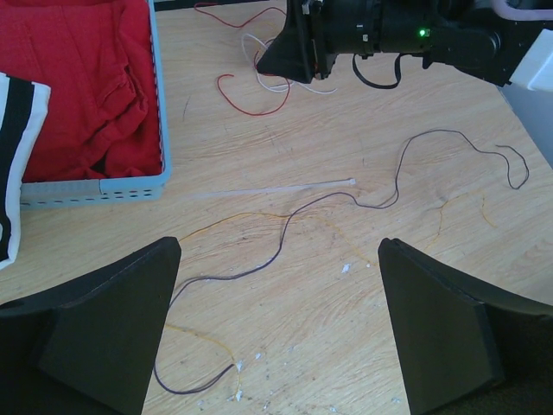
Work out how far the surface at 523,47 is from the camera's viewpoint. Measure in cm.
approx. 26.3 centimeters
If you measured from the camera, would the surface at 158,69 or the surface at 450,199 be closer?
the surface at 158,69
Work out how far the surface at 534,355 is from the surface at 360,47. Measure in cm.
approx. 34.5 centimeters
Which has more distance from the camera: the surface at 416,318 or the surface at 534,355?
the surface at 416,318
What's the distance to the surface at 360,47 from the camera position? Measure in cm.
approx. 34.4 centimeters
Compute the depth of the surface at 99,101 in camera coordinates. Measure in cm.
approx. 37.1 centimeters
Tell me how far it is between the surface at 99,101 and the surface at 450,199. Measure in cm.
approx. 52.7 centimeters
